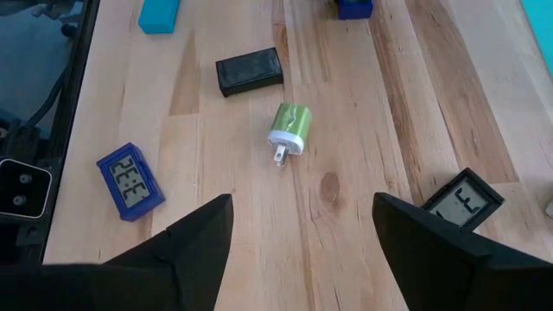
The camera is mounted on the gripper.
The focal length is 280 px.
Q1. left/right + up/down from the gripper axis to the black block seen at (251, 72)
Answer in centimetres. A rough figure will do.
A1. Left: 4 cm, up: 4 cm

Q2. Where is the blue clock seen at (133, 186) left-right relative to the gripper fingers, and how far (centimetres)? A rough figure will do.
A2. Left: 14 cm

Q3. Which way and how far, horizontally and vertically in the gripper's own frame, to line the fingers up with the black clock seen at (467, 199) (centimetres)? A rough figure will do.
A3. Right: 13 cm, down: 5 cm

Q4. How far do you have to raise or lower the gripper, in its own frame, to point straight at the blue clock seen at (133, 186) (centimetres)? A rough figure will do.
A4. Down: 5 cm

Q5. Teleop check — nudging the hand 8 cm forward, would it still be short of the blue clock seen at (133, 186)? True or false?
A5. True

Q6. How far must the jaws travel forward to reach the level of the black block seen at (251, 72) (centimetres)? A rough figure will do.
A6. 19 cm

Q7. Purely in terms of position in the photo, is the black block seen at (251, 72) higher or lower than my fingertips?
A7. Higher

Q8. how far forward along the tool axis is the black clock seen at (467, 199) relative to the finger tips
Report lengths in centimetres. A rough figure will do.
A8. 9 cm

